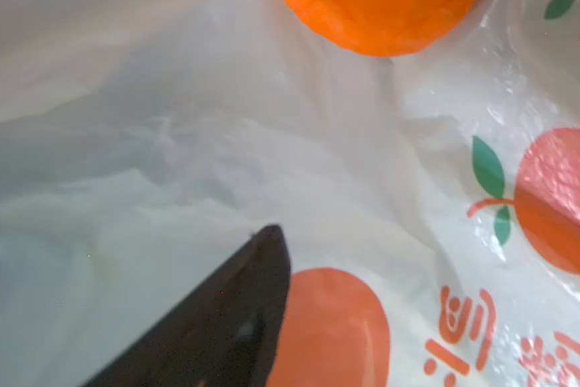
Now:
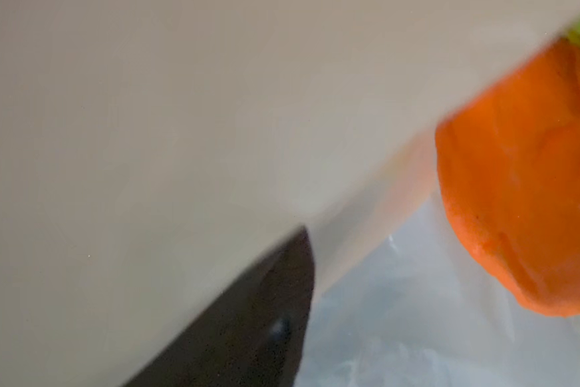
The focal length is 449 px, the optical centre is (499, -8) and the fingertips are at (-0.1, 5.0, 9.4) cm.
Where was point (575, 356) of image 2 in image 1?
[385, 130]
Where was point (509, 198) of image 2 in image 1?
out of view
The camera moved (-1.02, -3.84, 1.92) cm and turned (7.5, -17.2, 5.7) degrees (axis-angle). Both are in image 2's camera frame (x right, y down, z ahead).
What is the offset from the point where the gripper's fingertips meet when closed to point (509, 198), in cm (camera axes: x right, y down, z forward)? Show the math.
Match in image 1: out of view, so can't triangulate
Depth by eye ≈ 10.4 cm
Right of the camera ≈ 0.3 cm
Down from the camera ≈ 4.5 cm
From the fingertips = (right, down, depth) − fingertips = (0.3, 4.5, 10.4) − (-0.1, 5.0, 9.4) = (0.4, -0.5, 1.0) cm
Would the fingertips close on that exact spot? maybe
